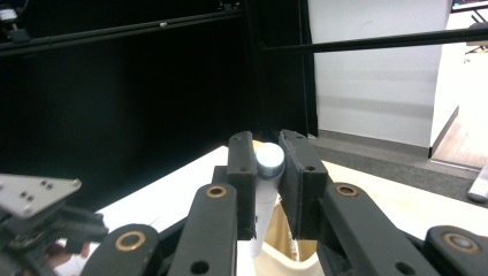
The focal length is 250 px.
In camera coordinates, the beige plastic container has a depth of 8.5 inches.
